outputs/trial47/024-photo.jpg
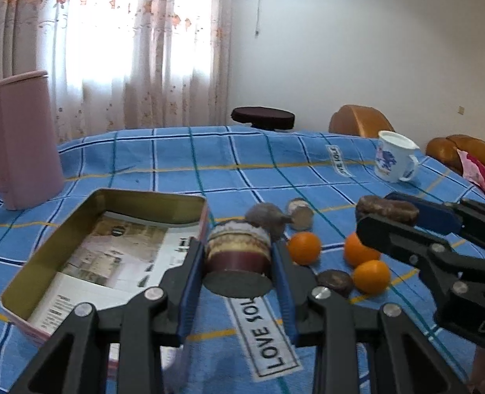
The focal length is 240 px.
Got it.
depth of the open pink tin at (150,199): 27.1 cm
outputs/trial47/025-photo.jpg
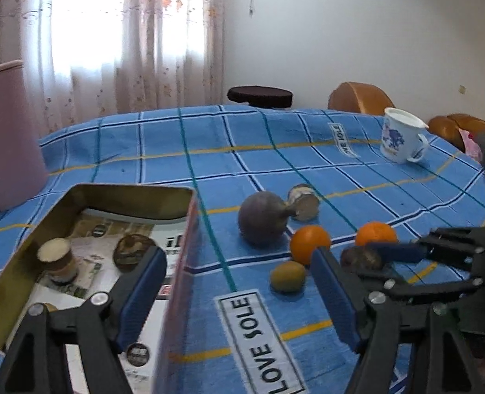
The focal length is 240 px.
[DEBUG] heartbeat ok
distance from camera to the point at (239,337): 15.0 cm
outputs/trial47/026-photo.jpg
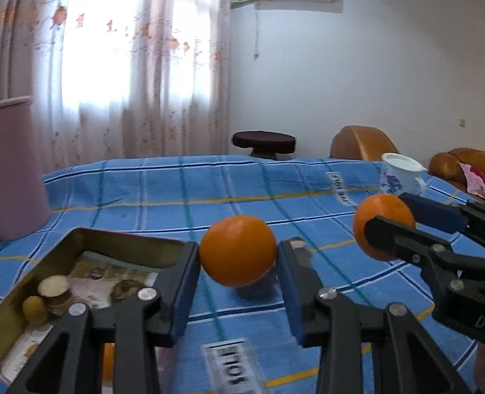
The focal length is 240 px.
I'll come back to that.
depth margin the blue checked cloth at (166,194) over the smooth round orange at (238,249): 30.3 cm
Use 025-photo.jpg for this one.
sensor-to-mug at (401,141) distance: 40.3 cm
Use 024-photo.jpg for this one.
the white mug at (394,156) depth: 44.4 cm
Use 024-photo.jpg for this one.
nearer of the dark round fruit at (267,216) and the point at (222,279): the point at (222,279)
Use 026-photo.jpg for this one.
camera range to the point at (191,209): 39.0 cm
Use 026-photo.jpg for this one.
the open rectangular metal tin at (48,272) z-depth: 17.9 cm
